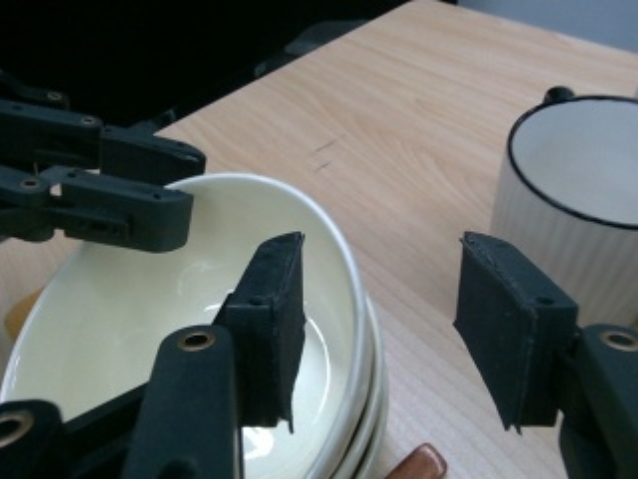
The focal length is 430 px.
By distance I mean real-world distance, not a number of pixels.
[request] Measure pixel (553,382) to pixel (306,450), straight line. Tell me briefly.
[reply] Around 0.130 m.
[request] Which sits closer to the camera, pixel (549,110) or pixel (435,166), in this frame? Tell me briefly.
[reply] That's pixel (549,110).
[request] Is pixel (58,254) nearer than 0.24 m to the camera or not? Return a boolean.
[reply] false
[request] distance from pixel (66,246) to pixel (601,28)? Tell me briefly.
[reply] My estimate is 1.583 m.
[request] Tell me the distance from the viewpoint to pixel (601,28). Tell me briefly.
[reply] Somewhere near 1.293 m.
[request] 0.08 m — is pixel (306,450) closer than that to the camera? Return a boolean.
[reply] false
